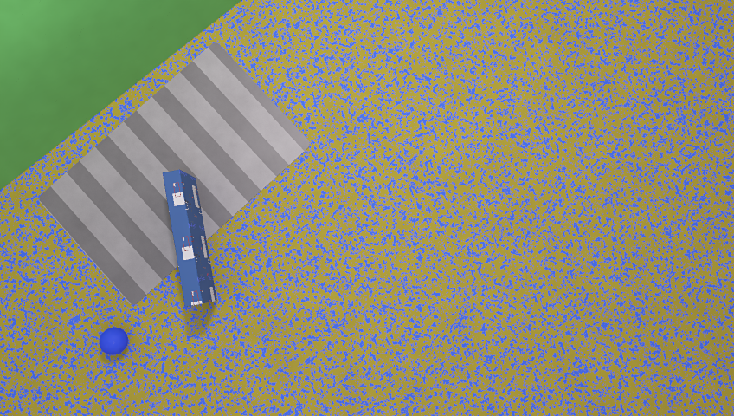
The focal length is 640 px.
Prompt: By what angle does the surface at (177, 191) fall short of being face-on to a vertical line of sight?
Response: 0°

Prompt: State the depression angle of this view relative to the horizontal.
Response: 85°

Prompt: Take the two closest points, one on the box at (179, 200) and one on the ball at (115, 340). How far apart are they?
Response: 113mm

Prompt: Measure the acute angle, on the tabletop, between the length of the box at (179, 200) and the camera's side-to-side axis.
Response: 79°

